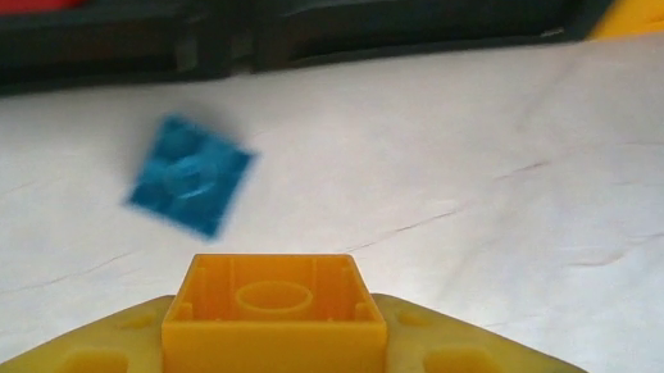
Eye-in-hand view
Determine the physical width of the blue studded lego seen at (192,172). 0.030 m
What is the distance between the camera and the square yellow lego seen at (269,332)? 0.064 m
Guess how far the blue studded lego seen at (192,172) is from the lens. 0.166 m
